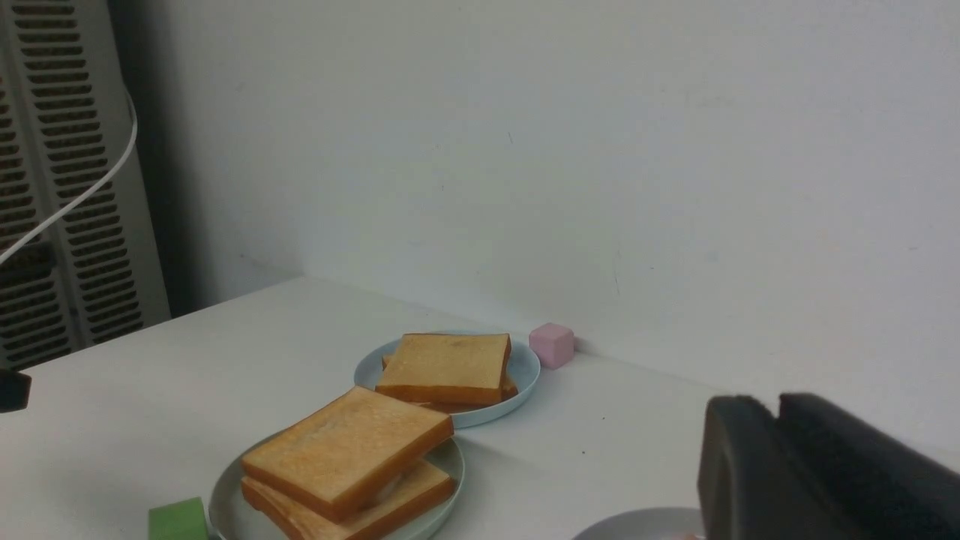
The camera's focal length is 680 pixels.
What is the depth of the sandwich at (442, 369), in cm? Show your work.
Real span ≈ 11.6 cm
Endpoints: (385, 369), (505, 369)
Span in pixels = 505 - 385 = 120 px
Depth = focal length · real span / span in pixels = 680 · 11.6 / 120 = 65.7 cm
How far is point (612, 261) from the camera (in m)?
0.688
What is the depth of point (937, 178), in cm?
49.6
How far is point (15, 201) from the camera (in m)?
0.933
